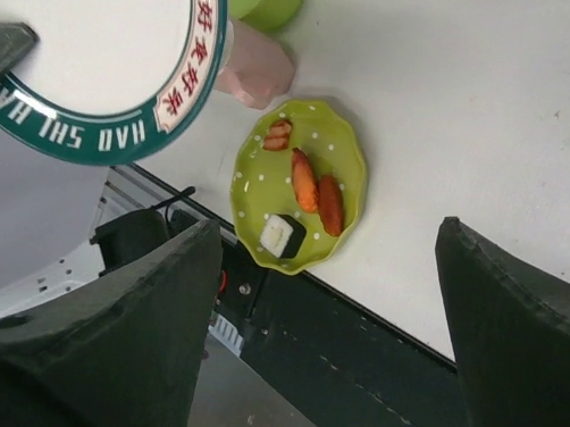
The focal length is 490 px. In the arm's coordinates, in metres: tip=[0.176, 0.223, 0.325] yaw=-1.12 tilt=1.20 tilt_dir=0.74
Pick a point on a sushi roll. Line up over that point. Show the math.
Sushi roll: pixel (284, 233)
Going straight down, the gripper lands at: (565, 259)
Error right in the picture ≈ -0.272 m
Error up in the picture ≈ 0.035 m
Picture right, in the arm's axes = (cos(yaw), sin(yaw)) = (cos(-1.12), sin(-1.12)) = (0.436, -0.900)
Picture up, in the arm's axes = (-sin(yaw), cos(yaw)) = (0.900, 0.436)
Move = error right * picture right + error up * picture up = -0.272 * (0.436, -0.900) + 0.035 * (0.900, 0.436) = (-0.087, 0.260) m
Goal = tip + move = (0.176, 0.223) + (-0.087, 0.260) = (0.089, 0.483) m
Distance to move = sqrt((-0.087)^2 + 0.260^2) = 0.274 m
Lined up before the move (within 0.02 m)? 0.274 >= 0.02, so no
